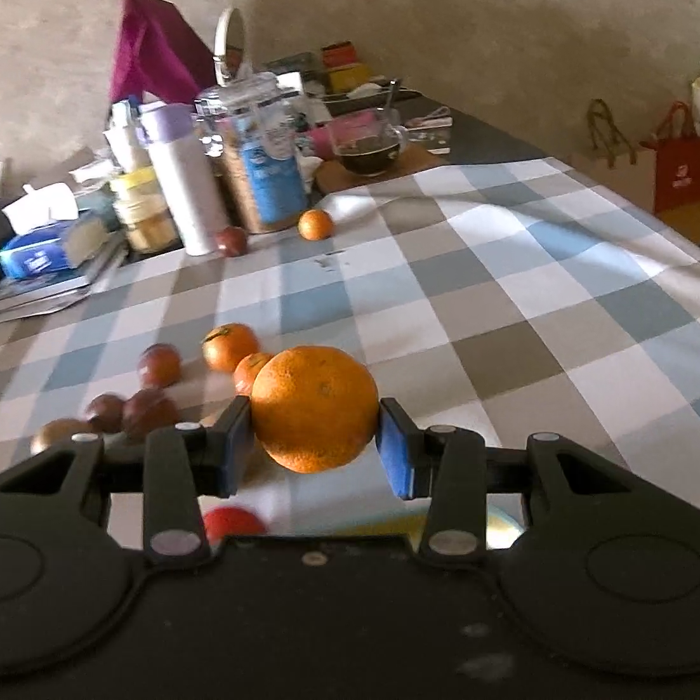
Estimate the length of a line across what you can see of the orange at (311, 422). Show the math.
Physical size: about 3.8 cm
Endpoints: (299, 345), (319, 472)
Size in pixels = sqrt((319 - 299)^2 + (472 - 345)^2) = 129 px
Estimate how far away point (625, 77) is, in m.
1.558
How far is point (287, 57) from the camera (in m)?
1.494
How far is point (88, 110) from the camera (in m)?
1.521
